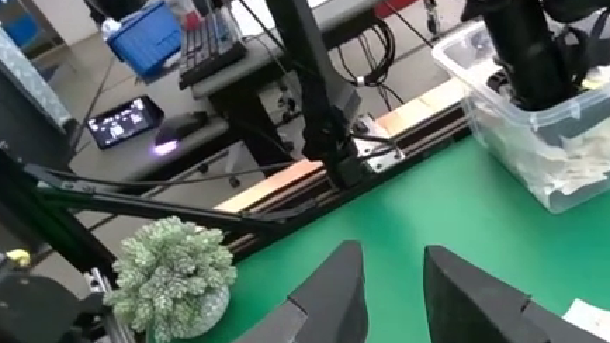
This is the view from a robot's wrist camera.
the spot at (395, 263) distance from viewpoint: 22 inches
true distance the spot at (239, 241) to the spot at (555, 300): 18 inches
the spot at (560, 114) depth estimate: 16 inches
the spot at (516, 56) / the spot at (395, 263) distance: 11 inches
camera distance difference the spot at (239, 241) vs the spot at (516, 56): 10 inches
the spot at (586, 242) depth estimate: 18 inches
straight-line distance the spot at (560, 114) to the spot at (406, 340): 11 inches
